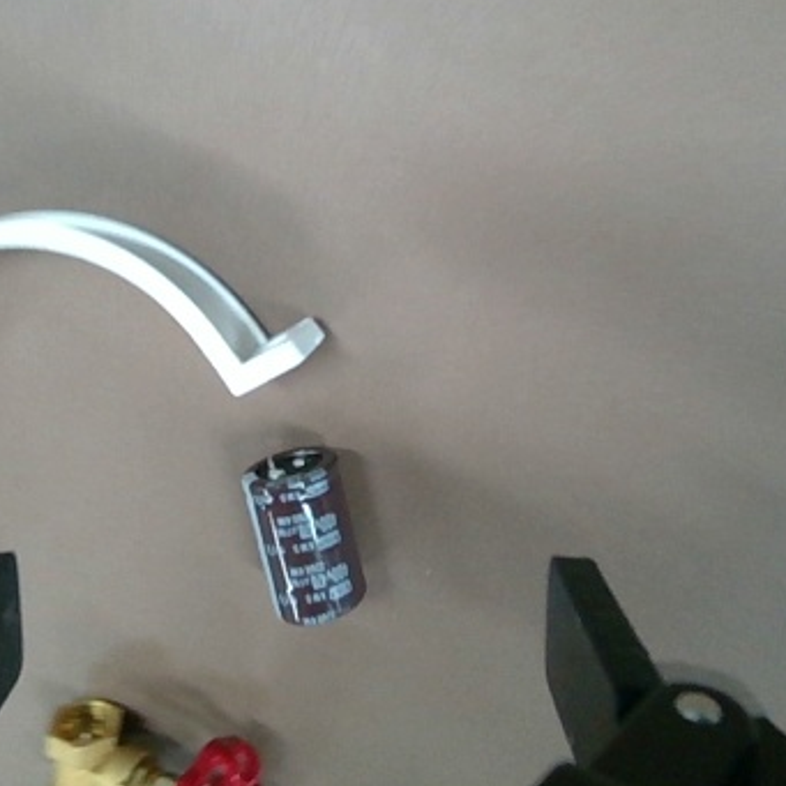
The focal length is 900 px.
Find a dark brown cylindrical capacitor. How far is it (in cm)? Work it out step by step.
Position in the image: (293, 489)
Edge pixels: (285, 453), (327, 621)
Apparent span = sqrt((327 - 285)^2 + (621 - 453)^2) = 173 px
True span: about 5.1 cm
Depth = focal length * true span / apparent span = 900 * 5.1 / 173 = 26.5 cm
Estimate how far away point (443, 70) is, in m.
0.259
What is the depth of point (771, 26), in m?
0.241
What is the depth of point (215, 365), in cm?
26.3
